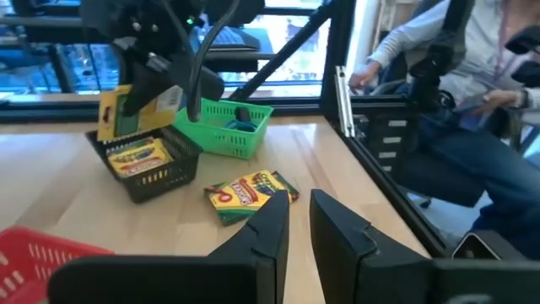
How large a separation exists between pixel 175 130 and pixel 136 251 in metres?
0.196

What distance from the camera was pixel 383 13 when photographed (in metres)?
2.849

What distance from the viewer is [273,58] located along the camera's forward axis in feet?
1.845

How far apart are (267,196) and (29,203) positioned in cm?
30.5

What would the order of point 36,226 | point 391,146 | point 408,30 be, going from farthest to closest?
point 408,30
point 391,146
point 36,226

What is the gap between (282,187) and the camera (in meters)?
0.378

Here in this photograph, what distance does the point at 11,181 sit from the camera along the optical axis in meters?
0.380

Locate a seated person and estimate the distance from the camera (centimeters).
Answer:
[472,76], 89.4 centimeters

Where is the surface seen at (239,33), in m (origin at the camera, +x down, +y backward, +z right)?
(-0.462, -1.036, -0.127)

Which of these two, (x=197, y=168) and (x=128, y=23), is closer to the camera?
(x=128, y=23)

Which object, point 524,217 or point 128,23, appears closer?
point 128,23

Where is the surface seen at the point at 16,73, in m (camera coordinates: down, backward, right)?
(-0.704, -2.333, -2.209)

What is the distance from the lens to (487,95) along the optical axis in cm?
88.6

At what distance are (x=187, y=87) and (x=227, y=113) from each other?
25.3 cm

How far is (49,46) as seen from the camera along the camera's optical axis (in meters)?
0.825

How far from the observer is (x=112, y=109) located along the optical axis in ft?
1.024

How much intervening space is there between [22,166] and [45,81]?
2517 millimetres

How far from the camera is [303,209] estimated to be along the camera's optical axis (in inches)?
14.12
